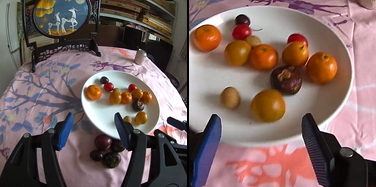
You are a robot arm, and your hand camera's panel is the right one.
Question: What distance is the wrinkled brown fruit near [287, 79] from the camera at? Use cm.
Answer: I'd estimate 21.5 centimeters.

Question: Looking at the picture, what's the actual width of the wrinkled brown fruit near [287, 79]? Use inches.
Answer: Approximately 1.6 inches.

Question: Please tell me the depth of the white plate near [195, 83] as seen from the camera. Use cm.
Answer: 24.0 centimeters, roughly.

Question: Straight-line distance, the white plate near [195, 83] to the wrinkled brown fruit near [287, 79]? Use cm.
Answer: About 12.5 centimeters.

